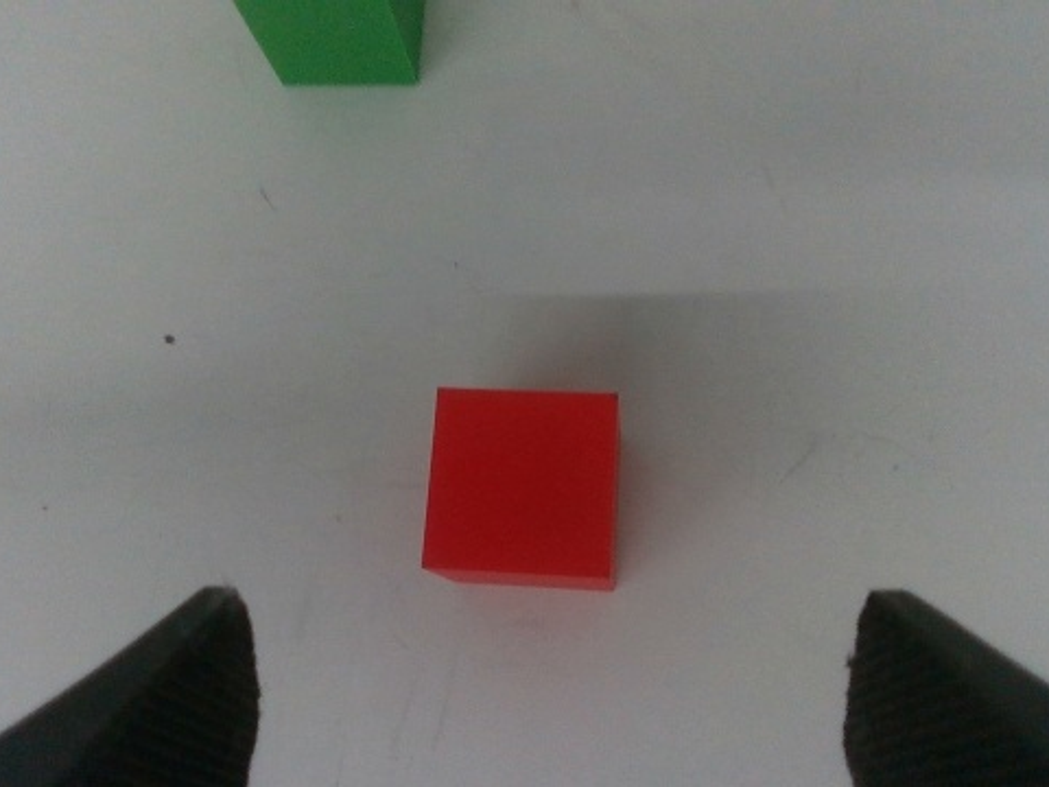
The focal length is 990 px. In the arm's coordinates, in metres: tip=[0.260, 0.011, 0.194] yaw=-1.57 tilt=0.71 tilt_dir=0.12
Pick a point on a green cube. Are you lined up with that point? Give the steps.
Green cube: at (337, 42)
Where the gripper would land if lowered straight down: (585, 724)
Offset right in the picture ≈ -0.075 m
Offset up in the picture ≈ 0.214 m
Picture right, in the arm's axes = (cos(yaw), sin(yaw)) = (cos(-1.57), sin(-1.57)) = (0.001, -1.000)
Picture up, in the arm's axes = (-sin(yaw), cos(yaw)) = (1.000, 0.001)
Move = offset right · picture right + offset up · picture up = -0.075 · (0.001, -1.000) + 0.214 · (1.000, 0.001) = (0.214, 0.075) m
New position = tip + move = (0.260, 0.011) + (0.214, 0.075) = (0.474, 0.086) m
Distance to move = √(0.214² + 0.075²) = 0.227 m
Lined up (within 0.02 m)? 0.227 ≥ 0.02, so no
